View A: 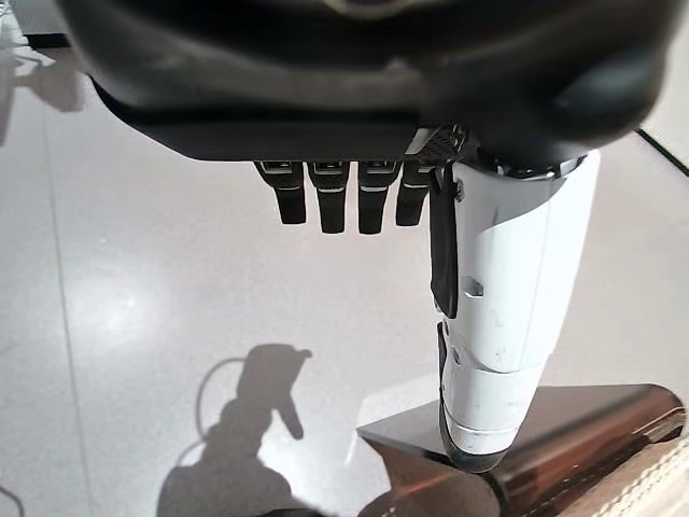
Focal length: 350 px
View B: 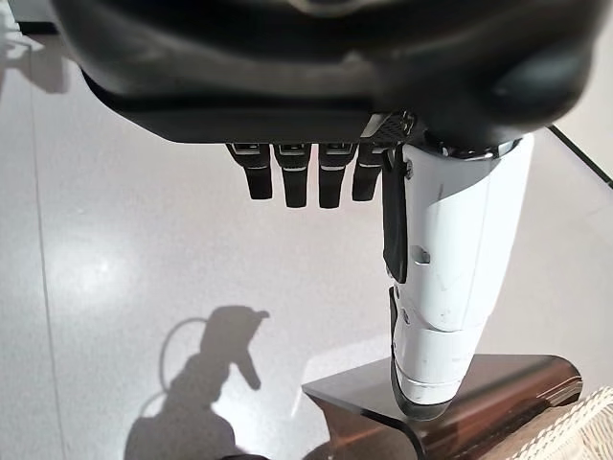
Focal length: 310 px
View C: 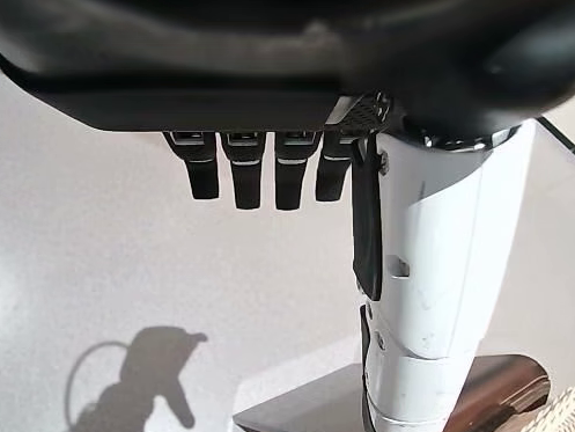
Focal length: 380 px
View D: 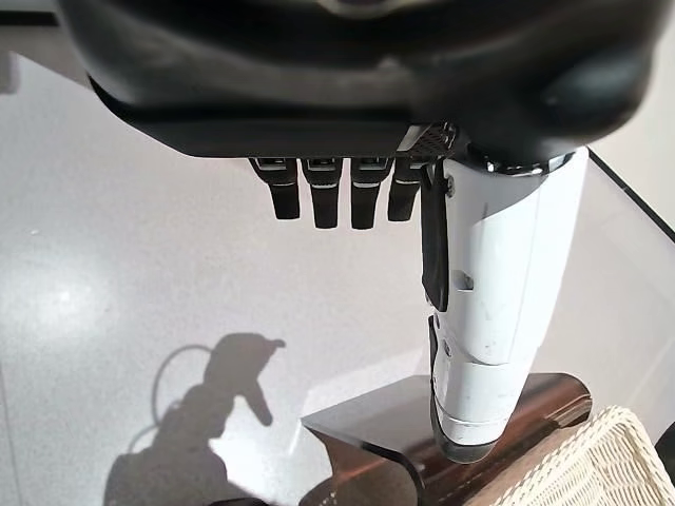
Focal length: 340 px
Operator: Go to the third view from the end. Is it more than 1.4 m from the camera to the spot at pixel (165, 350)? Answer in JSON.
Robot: {"estimate": false}
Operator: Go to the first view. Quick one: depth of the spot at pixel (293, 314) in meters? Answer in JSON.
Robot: {"estimate_m": 0.682}
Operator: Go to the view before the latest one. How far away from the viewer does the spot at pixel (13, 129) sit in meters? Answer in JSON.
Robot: {"estimate_m": 0.711}
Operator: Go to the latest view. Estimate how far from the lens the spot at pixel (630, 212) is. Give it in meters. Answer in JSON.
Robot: {"estimate_m": 1.406}
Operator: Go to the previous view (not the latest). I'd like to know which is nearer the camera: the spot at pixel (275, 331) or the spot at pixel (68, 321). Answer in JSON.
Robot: {"estimate": "spot at pixel (68, 321)"}
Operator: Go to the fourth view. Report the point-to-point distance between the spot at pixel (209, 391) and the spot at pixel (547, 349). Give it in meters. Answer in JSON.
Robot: {"estimate_m": 0.839}
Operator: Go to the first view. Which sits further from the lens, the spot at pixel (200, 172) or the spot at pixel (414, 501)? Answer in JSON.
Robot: {"estimate": "spot at pixel (200, 172)"}
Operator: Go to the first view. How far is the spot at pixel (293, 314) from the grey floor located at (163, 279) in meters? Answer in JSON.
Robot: {"estimate_m": 0.249}
